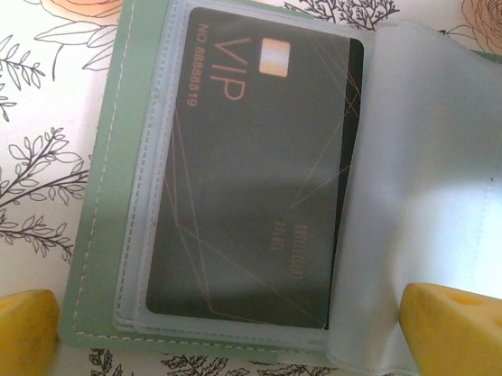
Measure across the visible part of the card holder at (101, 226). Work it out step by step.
Real size ≈ 10.1 cm
Edge pixels: (273, 361), (338, 24)
Size in the image = sqrt((338 - 273)^2 + (361 - 24)^2) = 343 px
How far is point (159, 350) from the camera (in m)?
0.090
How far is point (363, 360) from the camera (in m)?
0.092
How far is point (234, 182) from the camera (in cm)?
9.6
